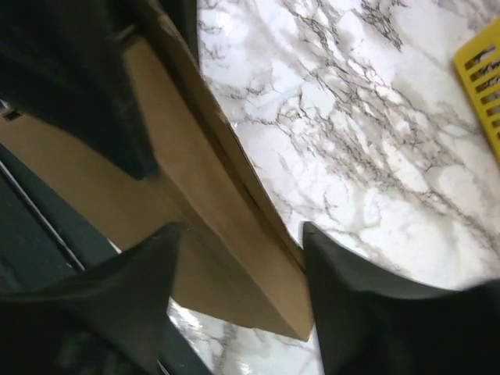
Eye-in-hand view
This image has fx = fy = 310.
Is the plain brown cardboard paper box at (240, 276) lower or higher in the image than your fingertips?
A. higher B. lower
B.

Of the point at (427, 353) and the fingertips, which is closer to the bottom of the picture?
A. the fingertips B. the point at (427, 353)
B.

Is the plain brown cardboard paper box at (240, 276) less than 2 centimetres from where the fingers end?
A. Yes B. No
B.

